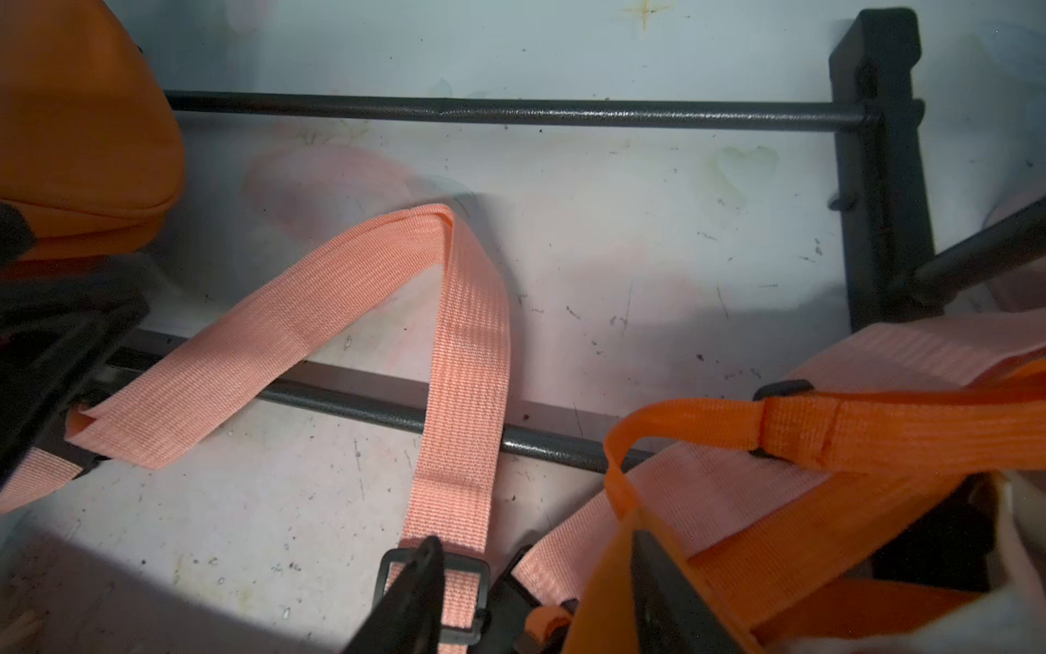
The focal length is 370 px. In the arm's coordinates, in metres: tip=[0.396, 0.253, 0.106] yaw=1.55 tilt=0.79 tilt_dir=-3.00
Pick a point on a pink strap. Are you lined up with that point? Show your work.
Pink strap: pixel (710, 489)
Spot straight below the gripper: (560, 511)
Offset right in the picture ≈ 0.059 m
Offset up in the picture ≈ 0.012 m
Picture right, in the arm's axes = (cos(yaw), sin(yaw)) = (cos(1.55), sin(1.55)) = (0.021, 1.000)
Picture up, in the arm's axes = (-sin(yaw), cos(yaw)) = (-1.000, 0.021)
Move = offset right · picture right + offset up · picture up = 0.059 · (0.021, 1.000) + 0.012 · (-1.000, 0.021) = (-0.011, 0.059) m
Target = tip + move = (0.396, 0.253) + (-0.011, 0.059) = (0.385, 0.312) m
Length of the move = √((-0.011)² + 0.059²) = 0.060 m
Lined up (within 0.02 m)? 0.060 ≥ 0.02, so no
